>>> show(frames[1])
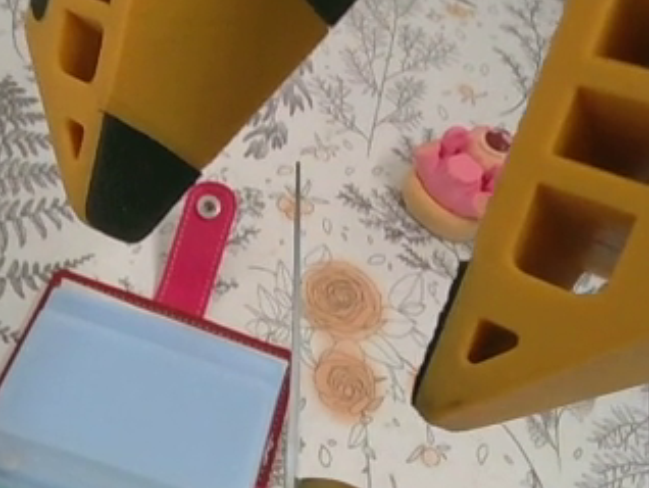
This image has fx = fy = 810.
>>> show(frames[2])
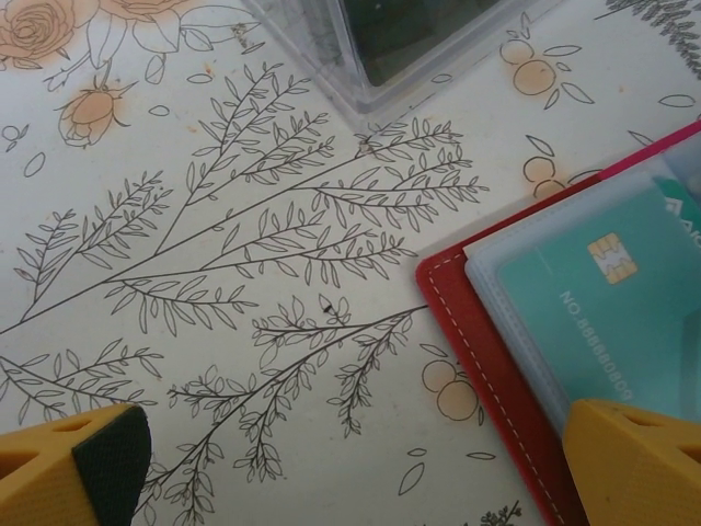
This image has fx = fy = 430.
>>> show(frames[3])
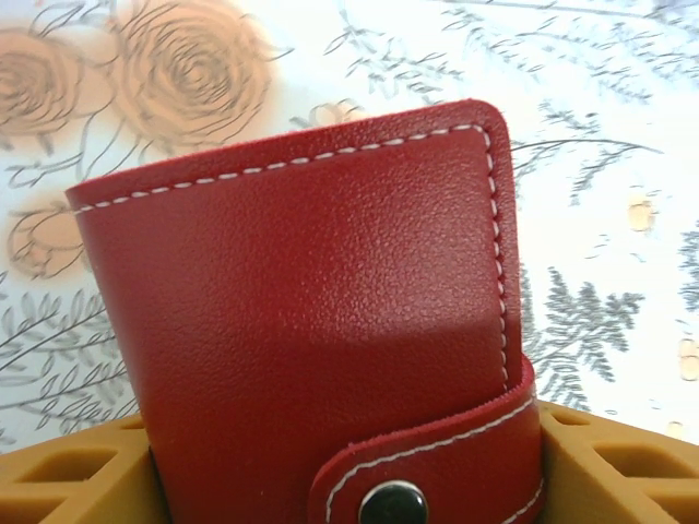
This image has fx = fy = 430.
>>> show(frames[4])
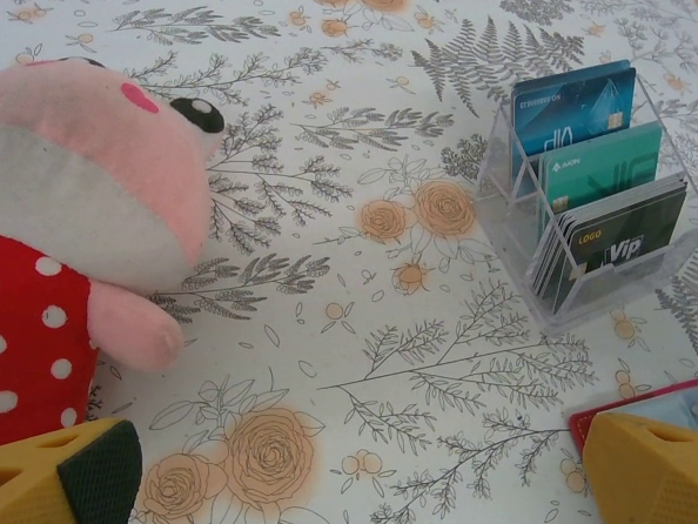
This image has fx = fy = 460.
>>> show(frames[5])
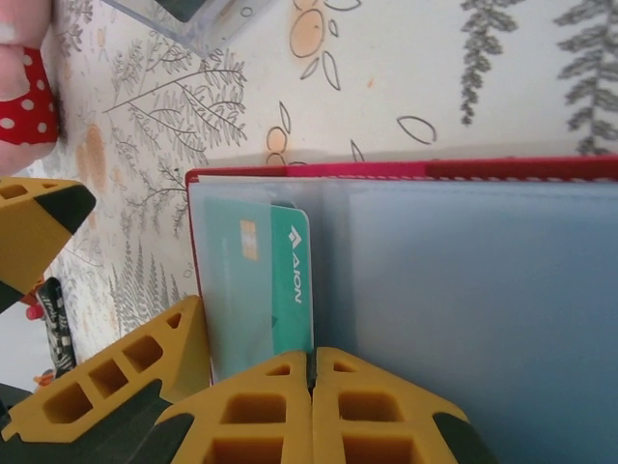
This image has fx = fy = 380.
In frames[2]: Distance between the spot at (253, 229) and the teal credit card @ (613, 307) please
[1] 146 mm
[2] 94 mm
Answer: [2] 94 mm
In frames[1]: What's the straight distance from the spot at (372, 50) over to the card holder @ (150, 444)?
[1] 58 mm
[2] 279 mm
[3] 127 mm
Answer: [2] 279 mm
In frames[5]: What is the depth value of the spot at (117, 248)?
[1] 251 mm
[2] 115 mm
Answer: [1] 251 mm
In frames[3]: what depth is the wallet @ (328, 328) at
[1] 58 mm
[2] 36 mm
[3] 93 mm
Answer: [1] 58 mm
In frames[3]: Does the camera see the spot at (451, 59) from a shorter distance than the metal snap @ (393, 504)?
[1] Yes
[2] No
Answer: [2] No
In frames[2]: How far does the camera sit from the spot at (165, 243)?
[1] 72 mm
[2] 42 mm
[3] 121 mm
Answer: [3] 121 mm
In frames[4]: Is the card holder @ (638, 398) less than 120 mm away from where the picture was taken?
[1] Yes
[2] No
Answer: [2] No
